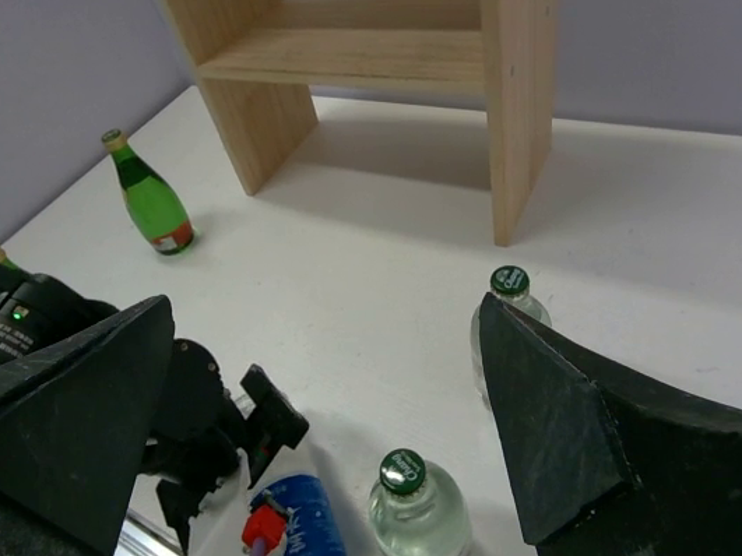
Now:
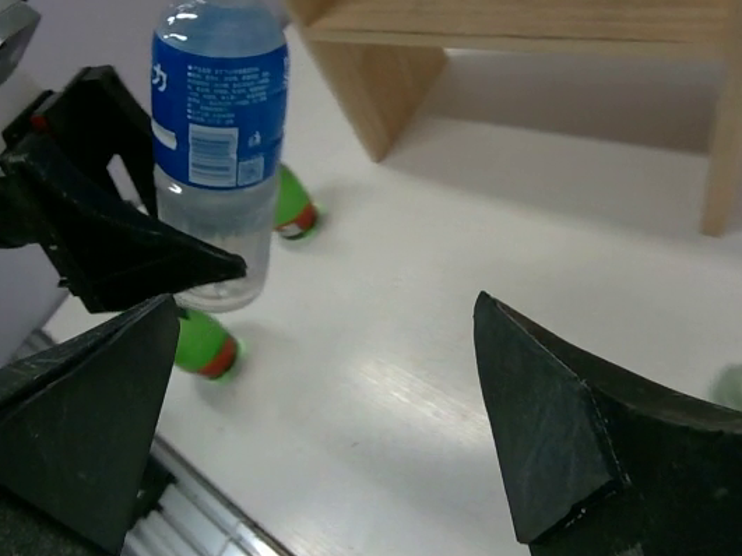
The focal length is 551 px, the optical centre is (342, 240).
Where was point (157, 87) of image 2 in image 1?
moved
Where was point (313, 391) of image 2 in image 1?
hidden
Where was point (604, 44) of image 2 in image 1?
[413, 81]
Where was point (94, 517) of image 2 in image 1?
on the gripper
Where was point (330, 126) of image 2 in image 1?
[213, 168]
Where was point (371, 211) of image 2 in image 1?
[241, 232]
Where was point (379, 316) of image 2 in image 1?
[240, 312]
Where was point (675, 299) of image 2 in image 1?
[475, 289]
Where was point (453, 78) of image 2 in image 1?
[320, 137]
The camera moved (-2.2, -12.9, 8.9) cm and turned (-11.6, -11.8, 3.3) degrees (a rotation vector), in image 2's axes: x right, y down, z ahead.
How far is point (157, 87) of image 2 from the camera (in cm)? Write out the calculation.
In image 1: it moved, so can't triangulate
Estimated depth ≈ 24.4 cm
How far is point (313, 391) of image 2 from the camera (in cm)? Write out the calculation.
In image 1: hidden, so can't triangulate
Estimated depth ≈ 57.6 cm
